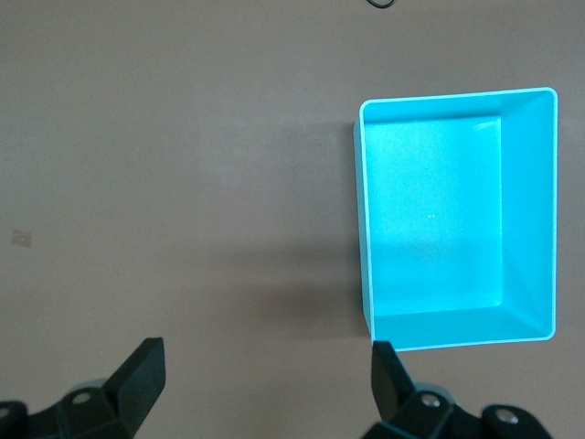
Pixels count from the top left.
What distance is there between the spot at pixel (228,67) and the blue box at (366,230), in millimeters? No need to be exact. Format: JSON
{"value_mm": 309}
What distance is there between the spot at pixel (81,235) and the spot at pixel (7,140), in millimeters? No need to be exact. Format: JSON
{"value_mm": 177}
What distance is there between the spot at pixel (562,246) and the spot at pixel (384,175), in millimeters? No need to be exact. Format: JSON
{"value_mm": 302}
